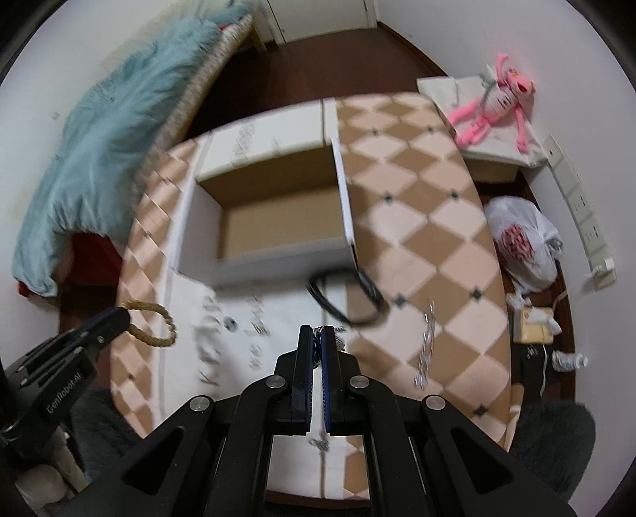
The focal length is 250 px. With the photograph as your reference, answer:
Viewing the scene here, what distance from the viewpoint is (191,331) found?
0.276 metres

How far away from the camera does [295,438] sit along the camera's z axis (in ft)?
0.689

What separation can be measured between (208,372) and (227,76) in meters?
2.190

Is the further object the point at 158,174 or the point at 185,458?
the point at 158,174

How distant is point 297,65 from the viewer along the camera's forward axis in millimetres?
1253

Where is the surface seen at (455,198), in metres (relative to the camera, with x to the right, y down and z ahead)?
(0.166, -0.086, 0.248)

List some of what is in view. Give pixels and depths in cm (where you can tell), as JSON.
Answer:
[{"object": "plastic bag", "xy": [525, 242], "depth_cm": 43.6}, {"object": "thin silver bracelet", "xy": [425, 346]}, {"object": "power strip", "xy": [584, 214]}, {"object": "black watch band", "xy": [346, 296]}, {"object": "pink plush toy", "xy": [493, 107], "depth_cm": 47.8}, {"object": "silver chain", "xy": [338, 340]}]

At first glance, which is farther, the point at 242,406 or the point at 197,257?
the point at 197,257

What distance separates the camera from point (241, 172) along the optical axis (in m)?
0.260

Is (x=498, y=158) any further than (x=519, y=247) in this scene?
Yes

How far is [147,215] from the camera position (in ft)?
1.230

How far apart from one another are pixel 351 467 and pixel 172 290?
31.5cm

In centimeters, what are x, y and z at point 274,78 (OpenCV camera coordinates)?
(-27.5, -126.7, 123.9)

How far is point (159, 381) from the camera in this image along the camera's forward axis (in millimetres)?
264

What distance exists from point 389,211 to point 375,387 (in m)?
0.230

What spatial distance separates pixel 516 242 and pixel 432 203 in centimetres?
41.2

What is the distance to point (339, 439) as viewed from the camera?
201 millimetres

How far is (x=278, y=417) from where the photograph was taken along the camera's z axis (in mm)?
63
